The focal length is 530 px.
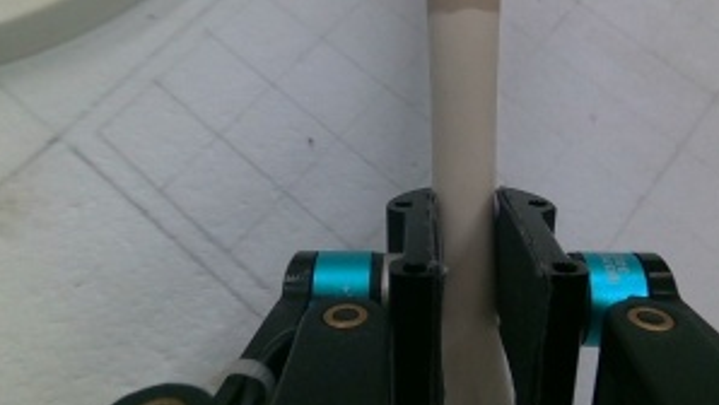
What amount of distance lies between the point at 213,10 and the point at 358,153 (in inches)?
2.37

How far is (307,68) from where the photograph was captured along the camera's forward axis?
147 millimetres

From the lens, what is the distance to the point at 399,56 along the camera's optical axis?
0.146m

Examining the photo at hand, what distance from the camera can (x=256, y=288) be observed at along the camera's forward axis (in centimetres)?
12.9

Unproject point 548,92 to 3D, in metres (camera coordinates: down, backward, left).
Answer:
(-0.030, -0.141, -0.053)

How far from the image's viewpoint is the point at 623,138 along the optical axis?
136 millimetres

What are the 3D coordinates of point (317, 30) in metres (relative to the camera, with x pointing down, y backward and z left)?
(-0.049, -0.150, 0.011)

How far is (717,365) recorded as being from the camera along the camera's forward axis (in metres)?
0.057

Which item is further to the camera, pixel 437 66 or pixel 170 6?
pixel 170 6

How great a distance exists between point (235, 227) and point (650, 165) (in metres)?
0.110

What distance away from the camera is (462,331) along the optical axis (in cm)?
9.8

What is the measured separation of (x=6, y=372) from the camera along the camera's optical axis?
12.6 cm

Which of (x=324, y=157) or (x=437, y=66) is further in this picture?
(x=324, y=157)

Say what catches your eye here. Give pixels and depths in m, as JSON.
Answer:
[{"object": "spatula", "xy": [464, 100], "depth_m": 0.096}]

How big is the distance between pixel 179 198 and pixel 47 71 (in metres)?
0.053

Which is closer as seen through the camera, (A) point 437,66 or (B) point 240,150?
(A) point 437,66

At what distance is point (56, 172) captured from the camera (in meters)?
0.141

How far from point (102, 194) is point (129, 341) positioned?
0.124ft
